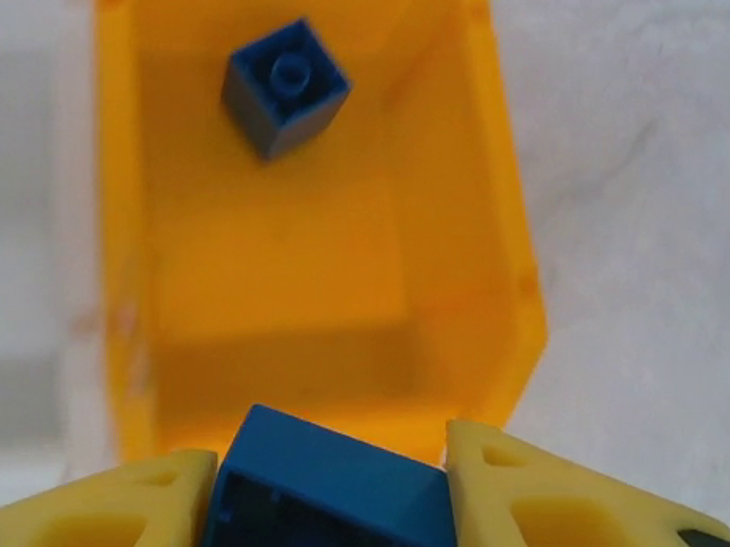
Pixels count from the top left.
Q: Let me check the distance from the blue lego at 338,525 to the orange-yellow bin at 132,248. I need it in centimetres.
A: 9.8 centimetres.
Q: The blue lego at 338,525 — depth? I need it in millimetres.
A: 79 millimetres.
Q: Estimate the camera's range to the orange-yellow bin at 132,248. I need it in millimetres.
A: 151 millimetres.
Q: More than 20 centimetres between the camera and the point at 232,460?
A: Nope.
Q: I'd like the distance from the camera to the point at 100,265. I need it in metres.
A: 0.149 metres.
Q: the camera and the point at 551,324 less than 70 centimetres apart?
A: Yep.
